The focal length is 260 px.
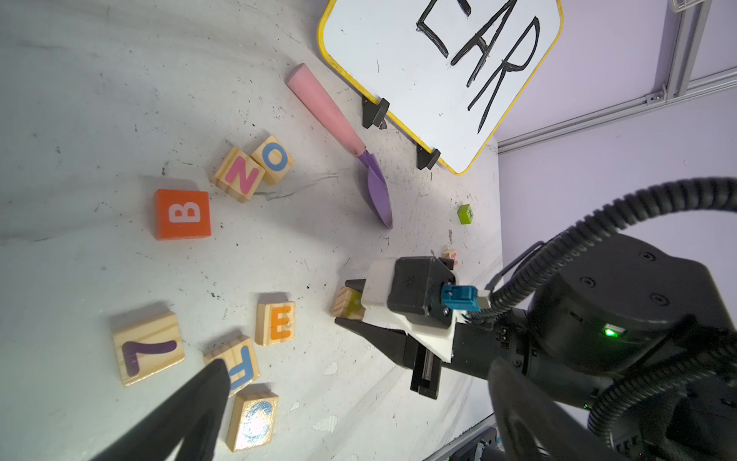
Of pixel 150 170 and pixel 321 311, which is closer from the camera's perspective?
pixel 150 170

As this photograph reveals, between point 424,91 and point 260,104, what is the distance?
22.8 cm

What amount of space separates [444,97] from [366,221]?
0.702 ft

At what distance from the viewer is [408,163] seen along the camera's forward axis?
0.42 meters

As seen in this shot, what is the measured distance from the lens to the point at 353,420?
28.3 cm

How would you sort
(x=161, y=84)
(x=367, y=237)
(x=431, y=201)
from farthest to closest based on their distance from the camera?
(x=431, y=201) → (x=367, y=237) → (x=161, y=84)

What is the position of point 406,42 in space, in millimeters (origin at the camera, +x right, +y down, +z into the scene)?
(45, -213, 312)

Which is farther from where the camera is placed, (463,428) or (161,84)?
(463,428)

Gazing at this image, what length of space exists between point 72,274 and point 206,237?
70 mm

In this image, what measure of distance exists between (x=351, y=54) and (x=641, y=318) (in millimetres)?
313

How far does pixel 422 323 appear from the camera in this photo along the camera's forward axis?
0.496ft

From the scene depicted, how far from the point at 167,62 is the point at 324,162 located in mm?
148

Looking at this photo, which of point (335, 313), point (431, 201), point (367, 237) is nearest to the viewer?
point (335, 313)

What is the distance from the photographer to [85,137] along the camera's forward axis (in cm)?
14.8

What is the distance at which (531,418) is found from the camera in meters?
0.07

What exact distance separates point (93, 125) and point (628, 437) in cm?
37.0

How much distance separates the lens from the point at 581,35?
0.55m

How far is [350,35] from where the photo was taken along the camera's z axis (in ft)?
0.91

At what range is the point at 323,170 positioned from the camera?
284mm

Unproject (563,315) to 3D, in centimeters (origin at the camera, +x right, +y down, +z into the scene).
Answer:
(11.0, 4.5, 15.0)

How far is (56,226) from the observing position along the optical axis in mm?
137

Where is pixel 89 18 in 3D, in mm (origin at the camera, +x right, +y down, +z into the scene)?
(-173, -123, 154)

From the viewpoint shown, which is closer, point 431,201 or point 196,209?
point 196,209
